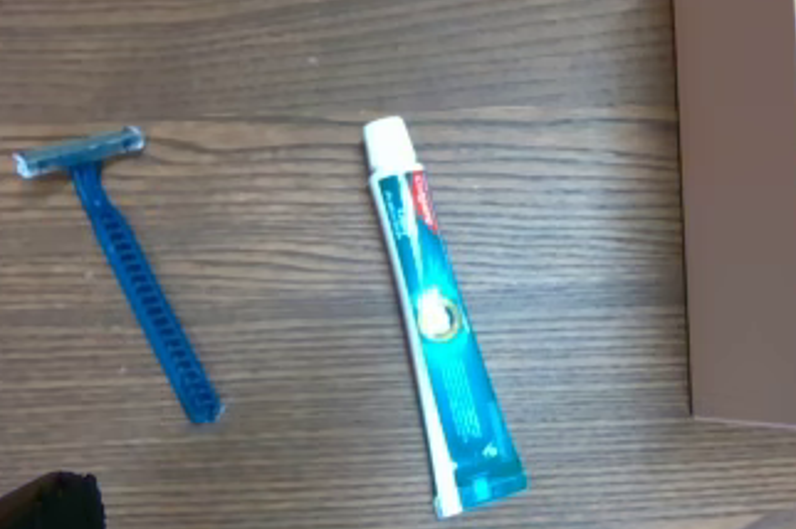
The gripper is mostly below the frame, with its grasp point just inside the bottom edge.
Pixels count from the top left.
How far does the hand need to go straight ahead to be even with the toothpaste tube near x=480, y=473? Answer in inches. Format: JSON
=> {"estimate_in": 5.8}
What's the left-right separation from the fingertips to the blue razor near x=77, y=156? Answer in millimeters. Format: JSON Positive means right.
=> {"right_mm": -143}
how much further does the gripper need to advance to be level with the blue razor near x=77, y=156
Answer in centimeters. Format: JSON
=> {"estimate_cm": 19.9}
